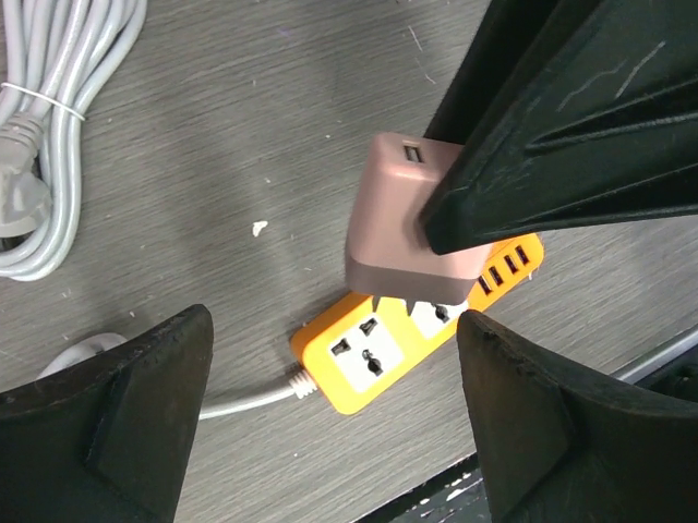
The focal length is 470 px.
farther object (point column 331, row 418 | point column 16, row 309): Point column 331, row 418.
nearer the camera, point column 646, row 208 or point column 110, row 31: Point column 646, row 208.
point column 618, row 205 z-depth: 11.5cm.
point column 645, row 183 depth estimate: 11.5cm.
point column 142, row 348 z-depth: 10.5cm.
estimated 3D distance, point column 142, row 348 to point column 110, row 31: 19.4cm.
